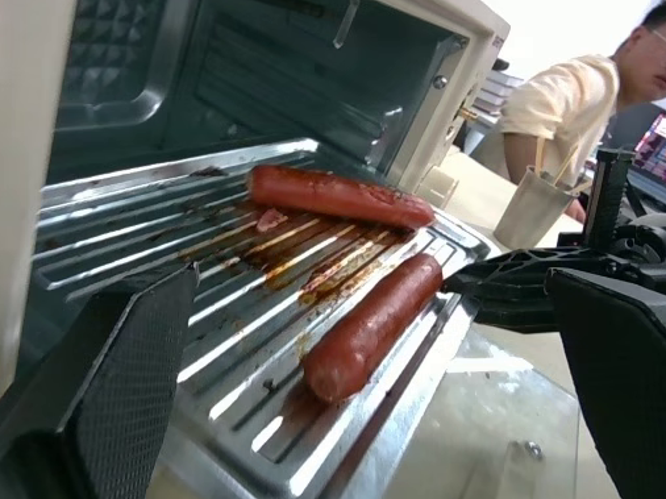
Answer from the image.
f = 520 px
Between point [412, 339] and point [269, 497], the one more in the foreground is point [269, 497].
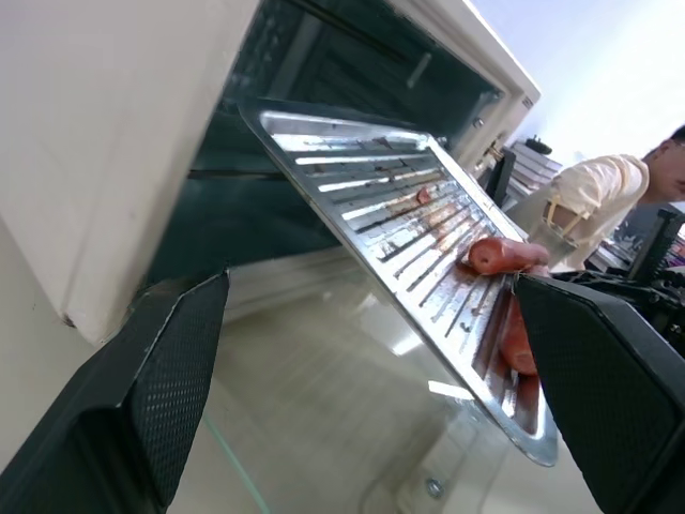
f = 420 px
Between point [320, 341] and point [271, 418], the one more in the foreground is point [271, 418].
